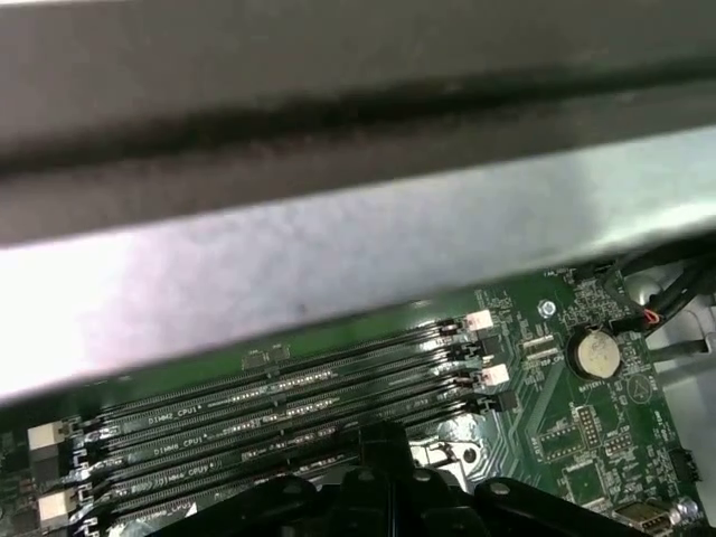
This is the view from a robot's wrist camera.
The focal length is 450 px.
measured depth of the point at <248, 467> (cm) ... 15.6
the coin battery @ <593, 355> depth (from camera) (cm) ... 18.4
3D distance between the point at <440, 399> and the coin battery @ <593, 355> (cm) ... 6.9
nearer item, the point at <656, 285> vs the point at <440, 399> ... point at <440, 399>
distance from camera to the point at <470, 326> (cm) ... 16.6
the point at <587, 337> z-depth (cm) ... 18.5
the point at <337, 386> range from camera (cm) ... 16.6
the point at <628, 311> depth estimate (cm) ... 19.8
